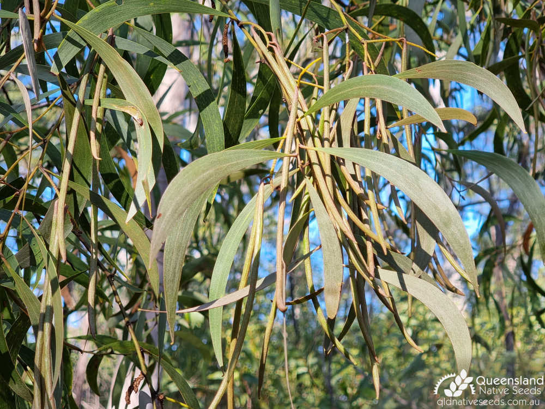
- What's the range from the camera to the spot at [176, 192]? Use meters.
- about 0.479 m
- depth of the long curved leaf near [419, 197]
Use meters.
- about 0.511 m
- Can you tell how far the spot at [327, 237] is from the camera? Use meters.
- about 0.511 m
- What is the direct line distance between the long curved leaf near [419, 197] and the spot at [176, 192]? Use meters.
- about 0.167 m
- Compute the depth of the spot at [453, 67] in camera coordinates. Use meters.
- about 0.573 m
- From this vantage point, how far off is the spot at [170, 265]? Use meters.
- about 0.526 m
